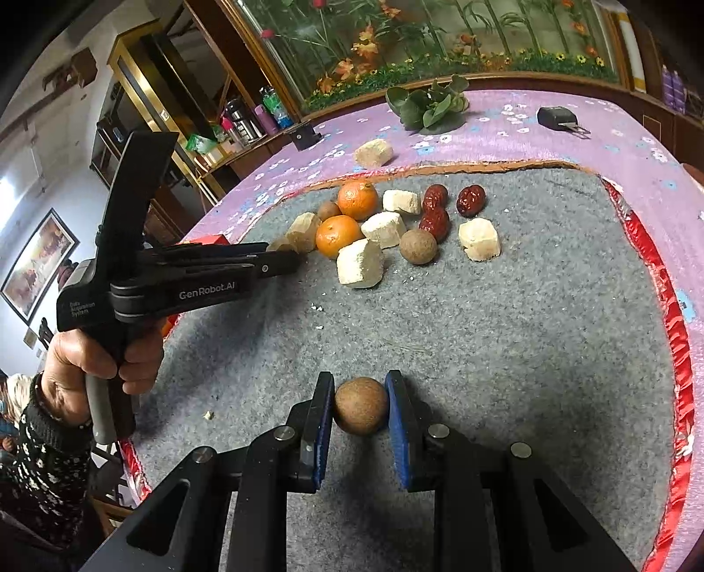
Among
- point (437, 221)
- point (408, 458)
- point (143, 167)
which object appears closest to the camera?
point (408, 458)

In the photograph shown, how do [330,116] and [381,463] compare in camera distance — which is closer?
[381,463]

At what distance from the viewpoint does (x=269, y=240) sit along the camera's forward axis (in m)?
0.279

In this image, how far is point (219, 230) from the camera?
42.2 cm

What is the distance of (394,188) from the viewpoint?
23.7 cm

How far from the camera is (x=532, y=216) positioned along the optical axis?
0.153m

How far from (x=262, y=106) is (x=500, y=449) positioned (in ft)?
6.011

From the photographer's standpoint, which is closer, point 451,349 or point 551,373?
point 551,373

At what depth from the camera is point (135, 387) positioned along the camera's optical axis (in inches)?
5.40

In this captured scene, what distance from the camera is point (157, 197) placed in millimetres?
2839

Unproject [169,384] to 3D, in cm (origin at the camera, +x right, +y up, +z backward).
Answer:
(-17.1, -6.6, -20.3)

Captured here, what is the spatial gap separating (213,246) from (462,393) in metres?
0.211

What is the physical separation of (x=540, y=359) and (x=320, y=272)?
0.161 meters

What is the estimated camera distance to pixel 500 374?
10.9cm

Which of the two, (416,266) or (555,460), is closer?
(555,460)

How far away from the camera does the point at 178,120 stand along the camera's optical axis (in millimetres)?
1447

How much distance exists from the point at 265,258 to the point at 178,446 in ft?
0.518

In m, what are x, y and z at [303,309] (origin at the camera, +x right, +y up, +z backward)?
(-0.035, 0.002, -0.186)

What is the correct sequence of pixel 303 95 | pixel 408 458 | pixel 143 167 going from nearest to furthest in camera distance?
1. pixel 408 458
2. pixel 143 167
3. pixel 303 95

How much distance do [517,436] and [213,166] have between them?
93.23 inches

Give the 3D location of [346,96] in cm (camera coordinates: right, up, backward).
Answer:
(-3.9, 117.6, -112.5)

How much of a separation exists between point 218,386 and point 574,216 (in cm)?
28.4

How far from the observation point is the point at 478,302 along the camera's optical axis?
136 mm
